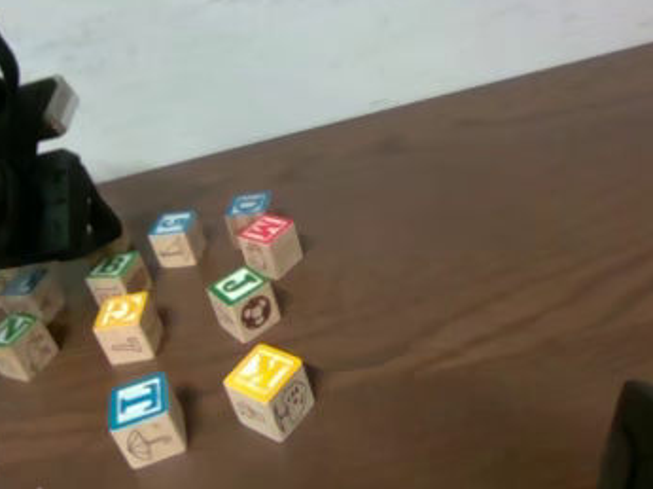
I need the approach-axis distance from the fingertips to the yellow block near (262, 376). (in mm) 170
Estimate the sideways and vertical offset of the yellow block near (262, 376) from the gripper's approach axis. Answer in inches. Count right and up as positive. -0.5, -4.7
